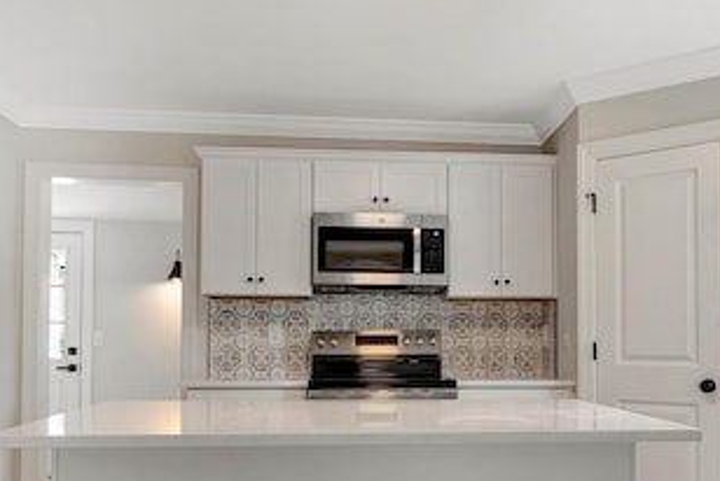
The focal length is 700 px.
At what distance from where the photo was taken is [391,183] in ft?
13.1

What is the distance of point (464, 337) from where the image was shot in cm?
410

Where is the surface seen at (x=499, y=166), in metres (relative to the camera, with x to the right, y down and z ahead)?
(0.80, -0.40, 3.99)

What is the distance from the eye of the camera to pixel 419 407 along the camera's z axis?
2.15m

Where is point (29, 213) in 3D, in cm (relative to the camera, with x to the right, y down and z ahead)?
(-182, -12, 407)

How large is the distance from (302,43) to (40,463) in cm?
275

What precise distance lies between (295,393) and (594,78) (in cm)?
219

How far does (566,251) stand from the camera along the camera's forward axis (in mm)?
3688

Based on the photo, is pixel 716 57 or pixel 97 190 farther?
pixel 97 190

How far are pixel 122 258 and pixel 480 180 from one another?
357 centimetres

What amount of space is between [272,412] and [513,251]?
2.25 meters

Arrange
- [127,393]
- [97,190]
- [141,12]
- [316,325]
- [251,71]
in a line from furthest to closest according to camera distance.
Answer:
[127,393] > [97,190] > [316,325] > [251,71] > [141,12]

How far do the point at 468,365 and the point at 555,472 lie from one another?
2259 mm

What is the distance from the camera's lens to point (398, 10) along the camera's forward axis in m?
2.84

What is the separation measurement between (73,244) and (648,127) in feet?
15.7

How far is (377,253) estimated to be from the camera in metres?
3.86

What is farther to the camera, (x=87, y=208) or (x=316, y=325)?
(x=87, y=208)

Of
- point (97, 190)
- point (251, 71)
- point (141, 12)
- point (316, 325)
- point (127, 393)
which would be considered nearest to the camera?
point (141, 12)

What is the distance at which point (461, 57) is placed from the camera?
10.7 ft

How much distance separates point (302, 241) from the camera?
3.91 meters

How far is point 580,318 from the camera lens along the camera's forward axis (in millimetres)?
3363

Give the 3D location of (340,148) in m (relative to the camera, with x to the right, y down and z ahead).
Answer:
(-0.10, -0.52, 4.19)

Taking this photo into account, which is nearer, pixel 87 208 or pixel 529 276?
pixel 529 276
